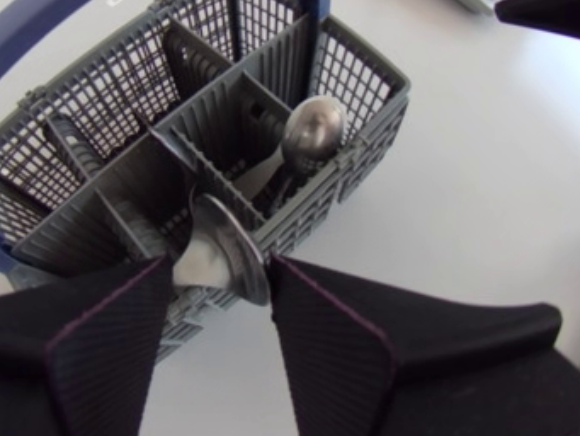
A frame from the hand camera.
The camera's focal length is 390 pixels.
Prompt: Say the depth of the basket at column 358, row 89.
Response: Around 232 millimeters.

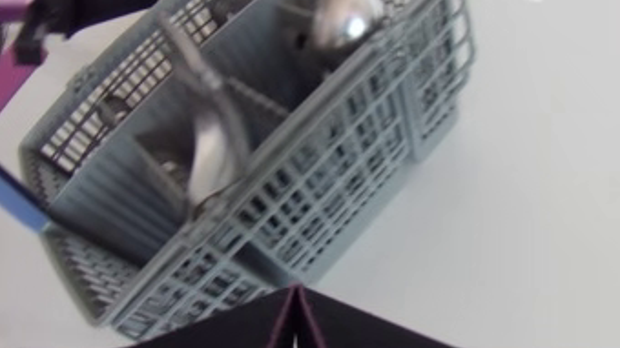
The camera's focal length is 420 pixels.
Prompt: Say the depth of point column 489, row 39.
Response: Around 290 millimeters.

